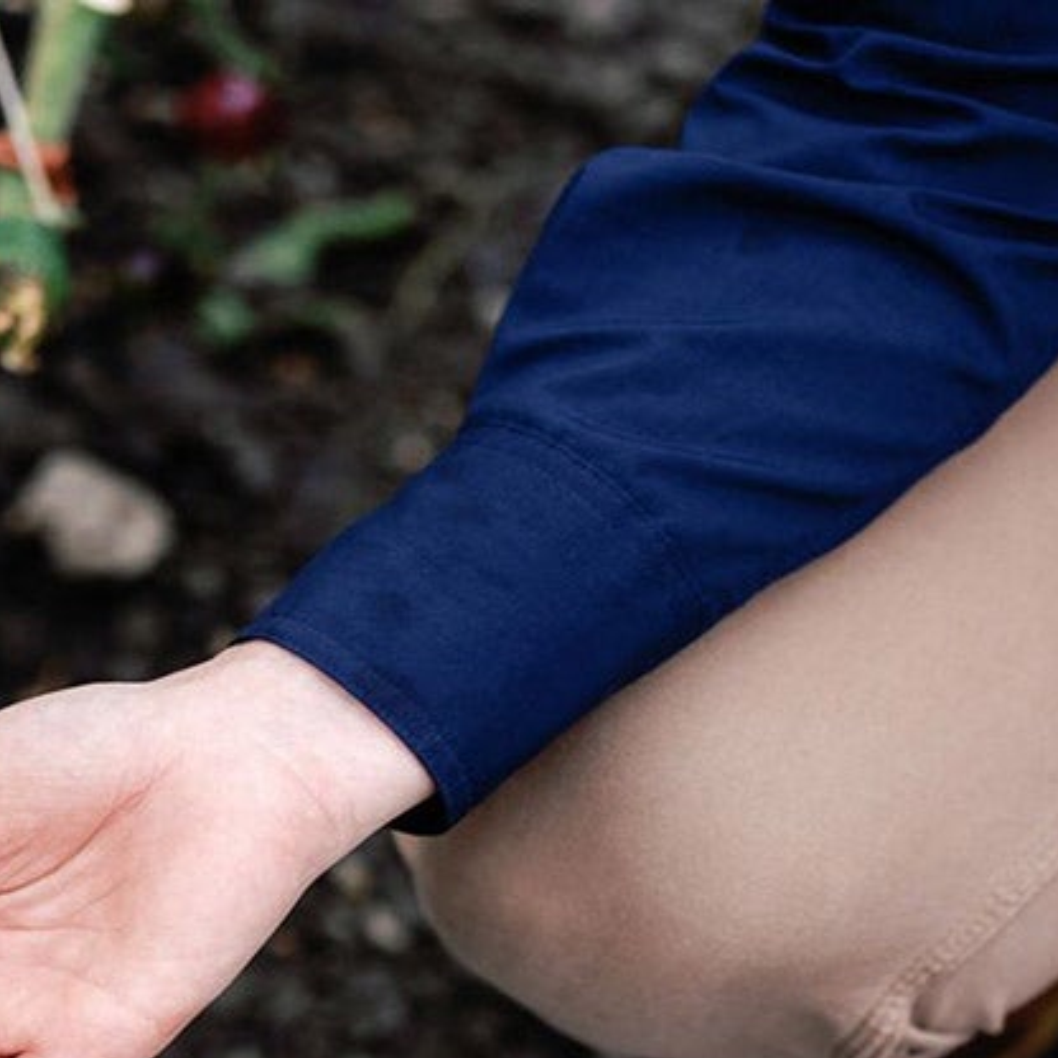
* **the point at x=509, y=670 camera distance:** 813 millimeters
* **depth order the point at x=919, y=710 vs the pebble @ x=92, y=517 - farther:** the pebble @ x=92, y=517
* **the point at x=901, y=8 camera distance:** 848 millimeters
